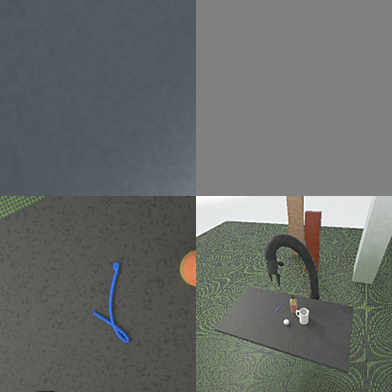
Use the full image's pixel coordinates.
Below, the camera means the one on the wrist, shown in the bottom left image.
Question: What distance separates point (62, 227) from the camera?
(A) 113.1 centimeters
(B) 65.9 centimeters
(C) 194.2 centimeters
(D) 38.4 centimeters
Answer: D

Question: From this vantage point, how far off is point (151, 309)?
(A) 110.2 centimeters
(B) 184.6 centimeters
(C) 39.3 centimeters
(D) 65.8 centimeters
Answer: C

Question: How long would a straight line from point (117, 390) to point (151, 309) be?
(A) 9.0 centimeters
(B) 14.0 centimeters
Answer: B

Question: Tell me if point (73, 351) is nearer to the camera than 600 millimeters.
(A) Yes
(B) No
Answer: A

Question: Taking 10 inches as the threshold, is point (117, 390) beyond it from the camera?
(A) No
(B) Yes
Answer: B

